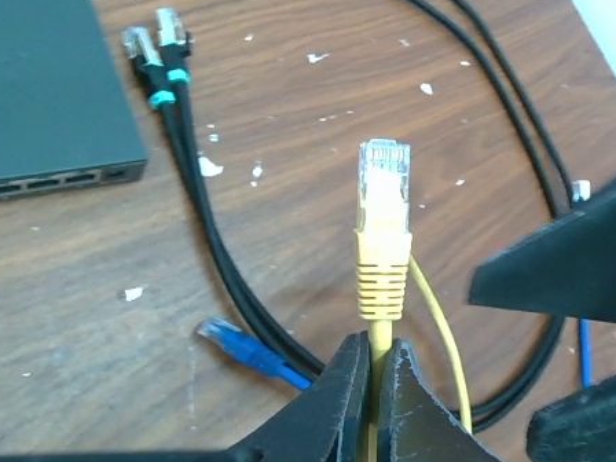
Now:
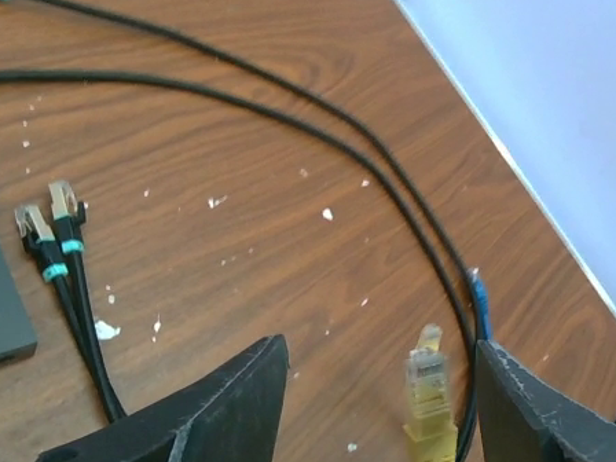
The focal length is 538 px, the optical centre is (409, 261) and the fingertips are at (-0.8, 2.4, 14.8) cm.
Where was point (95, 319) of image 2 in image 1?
[199, 154]
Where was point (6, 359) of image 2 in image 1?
[117, 175]
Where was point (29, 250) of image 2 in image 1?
[137, 74]
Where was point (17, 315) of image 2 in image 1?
[128, 131]
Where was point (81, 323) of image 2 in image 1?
[186, 154]
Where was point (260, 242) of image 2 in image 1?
[359, 106]
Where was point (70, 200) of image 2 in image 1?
[178, 29]
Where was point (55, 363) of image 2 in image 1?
[161, 190]
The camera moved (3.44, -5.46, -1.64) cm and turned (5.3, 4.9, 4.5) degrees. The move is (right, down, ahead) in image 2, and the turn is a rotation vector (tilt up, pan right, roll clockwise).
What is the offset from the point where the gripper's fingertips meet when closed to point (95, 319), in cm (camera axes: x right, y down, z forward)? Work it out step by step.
In image 1: (199, 154)
Lens distortion: small
Corrected for the turn = (199, 154) rotated by (-5.3, -4.9, -4.5) degrees = (141, 221)
Shift in y = 221 - 319 = -98 px
Pixels from centre = 221 - 261 = -40 px
Depth = (focal length * move down - pixels from centre * move ahead) / shift = (538 * (-5.46) - (-40) * (-1.64)) / (-98) = (-2937.48 - 65.6) / (-98) = -3003.08 / (-98) = 30.6 cm
Right of the camera ~ -18.0 cm
Down from the camera ~ 3.4 cm
From the fingertips = (right, down, depth) - fingertips = (-18.0, 3.4, 30.6) - (-0.8, 2.4, 14.8) = (-17.2, 1.0, 15.8) cm
Between the fingers? no
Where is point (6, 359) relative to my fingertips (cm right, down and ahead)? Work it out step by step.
In image 1: (117, 175)
Lens distortion: small
Corrected for the turn = (117, 175) rotated by (-5.3, -4.9, -4.5) degrees = (53, 248)
Shift in y = 248 - 359 = -111 px
Pixels from centre = 248 - 261 = -13 px
Depth = (focal length * move down - pixels from centre * move ahead) / shift = (538 * (-5.46) - (-13) * (-1.64)) / (-111) = (-2937.48 - 21.32) / (-111) = -2958.8 / (-111) = 26.7 cm
Right of the camera ~ -20.3 cm
Down from the camera ~ 4.9 cm
From the fingertips = (right, down, depth) - fingertips = (-20.3, 4.9, 26.7) - (-0.8, 2.4, 14.8) = (-19.5, 2.5, 11.9) cm
Between the fingers? no
